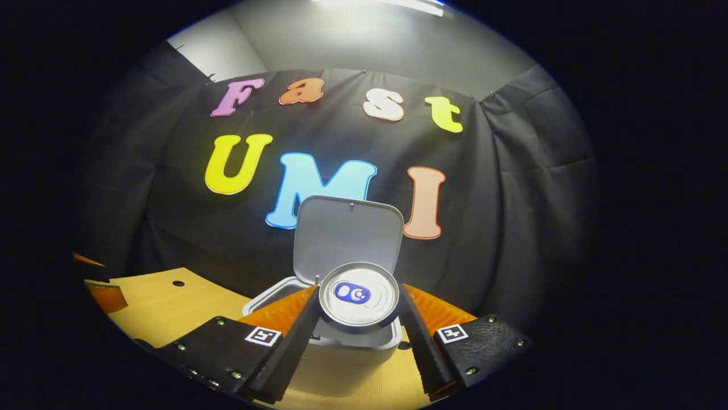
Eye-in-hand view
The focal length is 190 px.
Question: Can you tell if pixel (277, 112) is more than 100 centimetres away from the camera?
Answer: no

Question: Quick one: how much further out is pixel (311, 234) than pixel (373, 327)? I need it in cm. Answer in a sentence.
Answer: Compared with pixel (373, 327), pixel (311, 234) is farther from the lens by 20.3 centimetres.

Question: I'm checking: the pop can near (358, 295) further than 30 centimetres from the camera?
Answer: no

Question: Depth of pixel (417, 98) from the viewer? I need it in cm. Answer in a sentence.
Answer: Along the camera's viewing axis, pixel (417, 98) is 68.4 centimetres out.

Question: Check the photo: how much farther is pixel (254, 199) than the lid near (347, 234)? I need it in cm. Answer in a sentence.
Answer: From the viewpoint, pixel (254, 199) is farther than the lid near (347, 234) by approximately 23.6 centimetres.

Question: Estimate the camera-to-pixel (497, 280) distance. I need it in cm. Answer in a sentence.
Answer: The distance between the lens and pixel (497, 280) is 52.4 centimetres.

